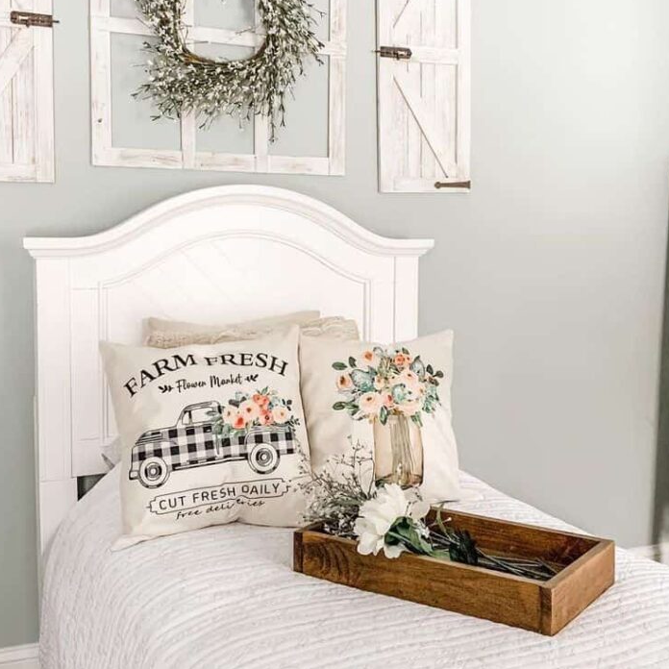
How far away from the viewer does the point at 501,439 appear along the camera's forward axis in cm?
331

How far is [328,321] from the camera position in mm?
2741

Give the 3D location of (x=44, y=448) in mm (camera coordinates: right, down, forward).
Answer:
(-754, 296, 2585)

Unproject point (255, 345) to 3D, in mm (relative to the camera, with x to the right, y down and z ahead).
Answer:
(-187, 26, 2329)

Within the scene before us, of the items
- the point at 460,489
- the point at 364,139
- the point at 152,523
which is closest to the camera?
the point at 152,523

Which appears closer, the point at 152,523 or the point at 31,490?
the point at 152,523

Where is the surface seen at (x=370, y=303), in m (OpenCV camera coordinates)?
(0.11, -0.09, 2.97)

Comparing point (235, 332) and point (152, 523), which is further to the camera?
point (235, 332)

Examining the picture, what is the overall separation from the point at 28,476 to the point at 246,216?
0.93 meters

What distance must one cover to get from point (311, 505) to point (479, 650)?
62 centimetres

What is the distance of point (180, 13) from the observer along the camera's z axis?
105 inches

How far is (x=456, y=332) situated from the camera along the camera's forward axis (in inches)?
126

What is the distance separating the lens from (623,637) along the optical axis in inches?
63.2

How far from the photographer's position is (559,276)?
11.0 ft

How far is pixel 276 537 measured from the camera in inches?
83.5

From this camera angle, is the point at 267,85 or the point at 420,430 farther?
the point at 267,85

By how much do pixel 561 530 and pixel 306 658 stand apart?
699 millimetres

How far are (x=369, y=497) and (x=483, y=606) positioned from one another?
0.33 m

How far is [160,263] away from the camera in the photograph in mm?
2692

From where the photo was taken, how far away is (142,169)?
2.75 meters

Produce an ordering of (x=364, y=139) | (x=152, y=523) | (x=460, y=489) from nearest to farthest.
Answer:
1. (x=152, y=523)
2. (x=460, y=489)
3. (x=364, y=139)

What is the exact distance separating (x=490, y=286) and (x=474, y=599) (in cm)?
167

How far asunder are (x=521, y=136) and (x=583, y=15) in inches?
19.0
